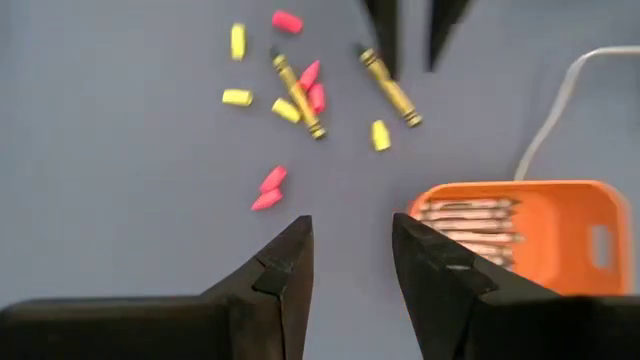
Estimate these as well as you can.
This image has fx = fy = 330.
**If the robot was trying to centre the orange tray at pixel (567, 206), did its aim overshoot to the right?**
no

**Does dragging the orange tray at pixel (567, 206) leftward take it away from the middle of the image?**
no

